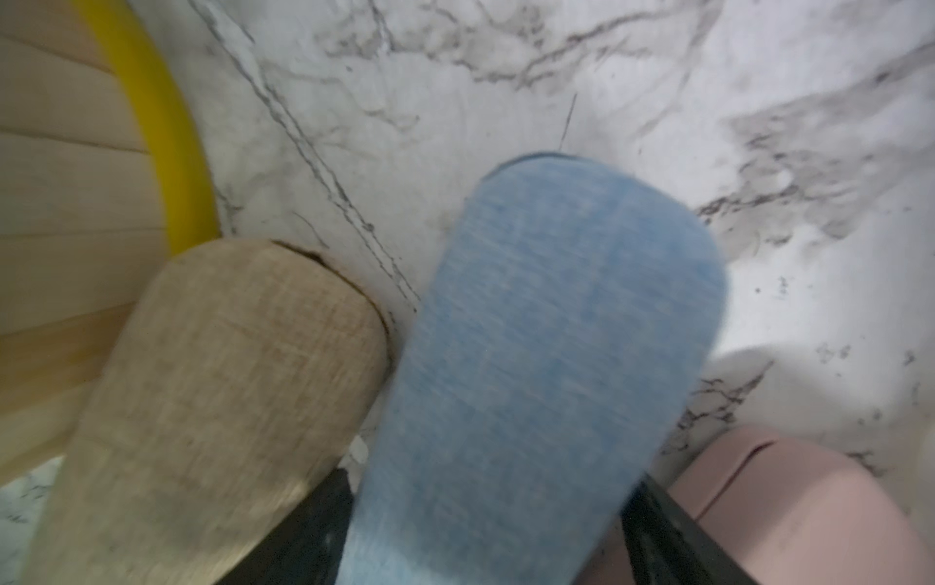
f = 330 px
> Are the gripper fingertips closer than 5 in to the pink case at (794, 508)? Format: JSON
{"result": true}
